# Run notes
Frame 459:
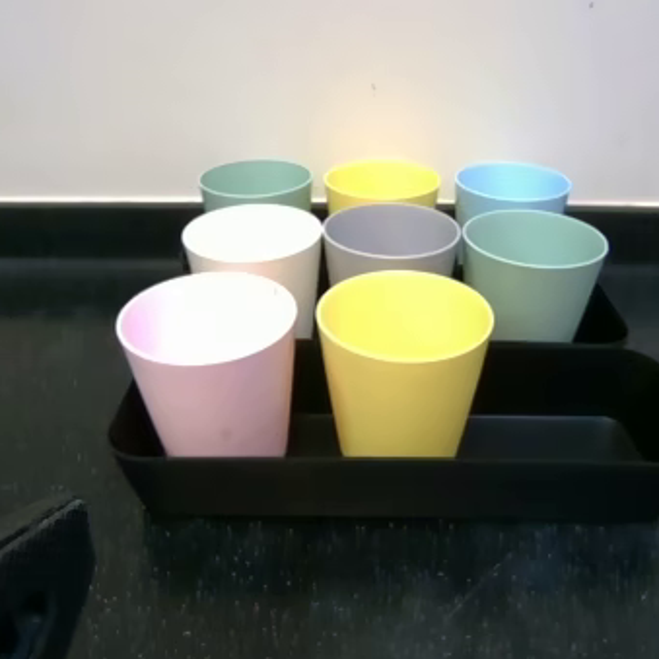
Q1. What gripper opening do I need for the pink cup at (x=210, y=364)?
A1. The estimated width of the pink cup at (x=210, y=364) is 6.5 cm.

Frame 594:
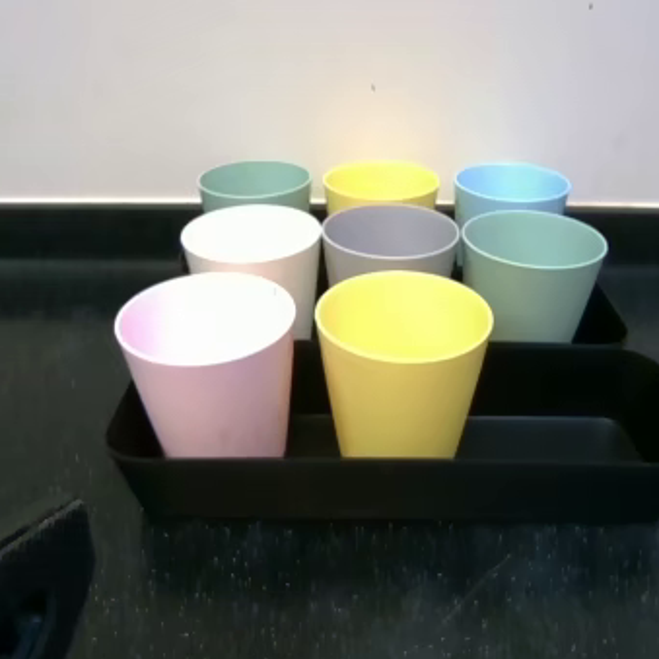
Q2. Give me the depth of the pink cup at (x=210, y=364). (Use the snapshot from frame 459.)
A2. The distance between the lens and the pink cup at (x=210, y=364) is 23.7 cm.

